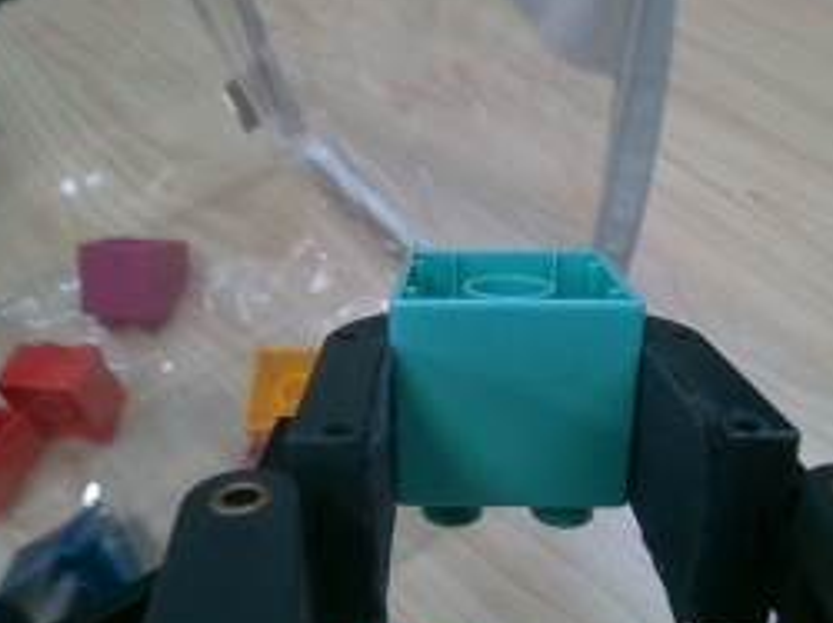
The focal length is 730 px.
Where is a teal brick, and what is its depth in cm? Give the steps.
Location: (518, 378)
Edge pixels: (398, 381), (634, 381)
Size in the image = 634 - 398 = 236 px
Real size ≈ 2.9 cm
Depth = focal length · real size / size in the image = 730 · 2.9 / 236 = 9.0 cm
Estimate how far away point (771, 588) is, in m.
0.070
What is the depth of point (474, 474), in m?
0.090
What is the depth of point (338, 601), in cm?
7.0
